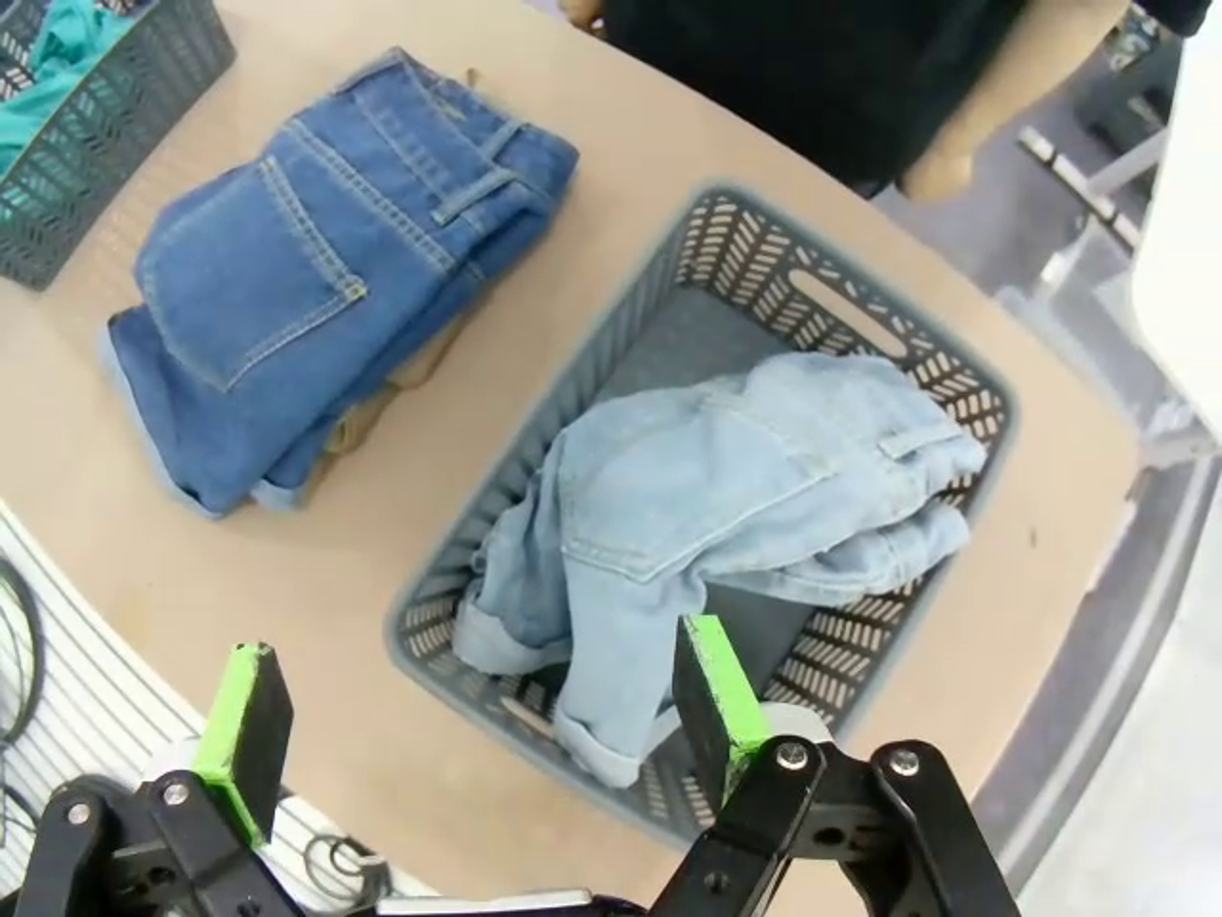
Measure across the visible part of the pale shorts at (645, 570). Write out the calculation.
True size ≈ 28.6 cm
Opposite edges: (499, 676), (912, 380)
Size in the image = √((912 − 499)² + (676 − 380)²) = 508 px
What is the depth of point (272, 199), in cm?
37.6
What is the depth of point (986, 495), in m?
0.326
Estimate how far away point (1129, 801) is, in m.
1.096
